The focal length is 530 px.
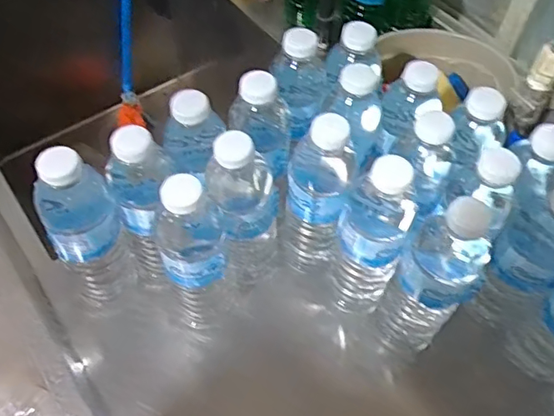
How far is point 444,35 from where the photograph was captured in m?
0.64

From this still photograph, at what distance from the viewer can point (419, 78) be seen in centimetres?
47.2

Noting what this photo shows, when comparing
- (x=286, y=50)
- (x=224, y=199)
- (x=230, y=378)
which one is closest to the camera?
(x=224, y=199)

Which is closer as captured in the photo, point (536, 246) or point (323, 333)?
point (536, 246)

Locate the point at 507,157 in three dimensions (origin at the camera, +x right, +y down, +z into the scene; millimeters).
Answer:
(184, -41, 421)

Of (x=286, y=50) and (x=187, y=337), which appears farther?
(x=187, y=337)

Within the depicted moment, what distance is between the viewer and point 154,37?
111.4cm

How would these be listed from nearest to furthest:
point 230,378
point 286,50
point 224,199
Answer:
point 224,199 → point 286,50 → point 230,378

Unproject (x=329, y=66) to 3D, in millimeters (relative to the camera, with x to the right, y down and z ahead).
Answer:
(53, -144, 532)

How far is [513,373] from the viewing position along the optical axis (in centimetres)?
55.3

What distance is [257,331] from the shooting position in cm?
55.7

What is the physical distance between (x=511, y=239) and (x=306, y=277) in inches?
8.35

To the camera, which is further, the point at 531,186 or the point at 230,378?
the point at 230,378

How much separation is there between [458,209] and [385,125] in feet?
0.50

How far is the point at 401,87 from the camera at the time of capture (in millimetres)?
492

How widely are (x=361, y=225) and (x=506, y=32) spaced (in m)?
0.43

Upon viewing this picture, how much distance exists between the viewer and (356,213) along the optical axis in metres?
0.46

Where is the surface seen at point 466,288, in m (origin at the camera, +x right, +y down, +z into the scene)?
(0.160, 0.068, 0.448)

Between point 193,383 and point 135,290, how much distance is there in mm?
119

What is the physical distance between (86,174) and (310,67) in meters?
0.23

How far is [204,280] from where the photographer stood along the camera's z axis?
0.46m

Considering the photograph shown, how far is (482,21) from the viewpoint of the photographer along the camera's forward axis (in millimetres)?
805

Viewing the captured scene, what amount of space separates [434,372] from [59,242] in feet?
1.37
